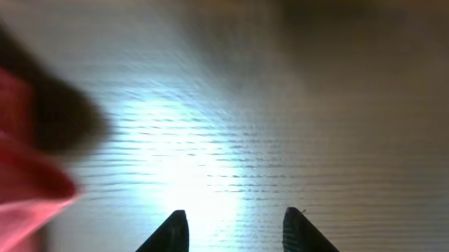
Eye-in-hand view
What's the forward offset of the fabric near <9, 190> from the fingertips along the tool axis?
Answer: 17 millimeters
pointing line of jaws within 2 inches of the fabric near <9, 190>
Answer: no
